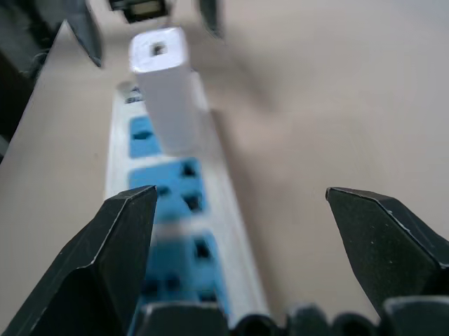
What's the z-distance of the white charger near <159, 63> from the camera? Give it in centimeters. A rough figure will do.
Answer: 11
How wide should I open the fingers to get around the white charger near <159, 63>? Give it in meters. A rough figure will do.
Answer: 0.02
